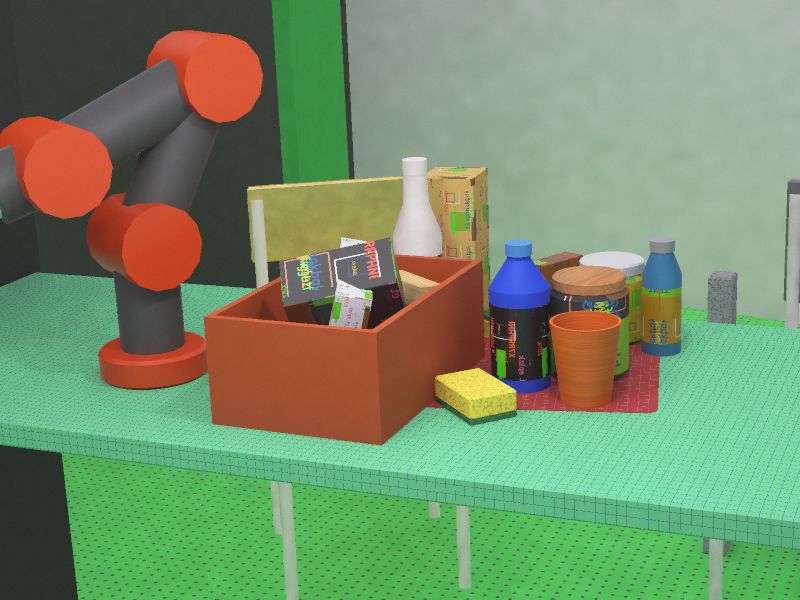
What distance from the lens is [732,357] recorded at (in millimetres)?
1668

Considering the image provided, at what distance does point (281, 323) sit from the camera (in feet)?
4.780

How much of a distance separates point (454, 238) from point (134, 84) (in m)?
0.451

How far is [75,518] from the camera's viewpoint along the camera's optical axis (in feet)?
11.696

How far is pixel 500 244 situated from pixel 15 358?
3.872m

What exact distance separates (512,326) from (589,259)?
221 millimetres

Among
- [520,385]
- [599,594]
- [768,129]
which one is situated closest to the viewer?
[520,385]

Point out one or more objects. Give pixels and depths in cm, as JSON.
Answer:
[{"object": "cup", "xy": [585, 356], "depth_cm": 149.8}, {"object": "bottle", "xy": [661, 299], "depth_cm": 166.2}]

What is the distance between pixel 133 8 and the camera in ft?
15.708

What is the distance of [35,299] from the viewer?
2.048m

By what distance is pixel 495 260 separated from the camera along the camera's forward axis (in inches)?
219.42

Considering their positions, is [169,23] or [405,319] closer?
[405,319]

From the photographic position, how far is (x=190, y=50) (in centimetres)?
159.3

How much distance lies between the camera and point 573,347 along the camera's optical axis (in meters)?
1.498

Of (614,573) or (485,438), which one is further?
(614,573)

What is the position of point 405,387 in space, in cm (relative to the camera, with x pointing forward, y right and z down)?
(149.0, 0.6, 9.2)

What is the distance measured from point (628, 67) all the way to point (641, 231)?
23.35 inches

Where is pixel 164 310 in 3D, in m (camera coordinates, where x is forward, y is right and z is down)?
(1.649, -0.274, 0.012)
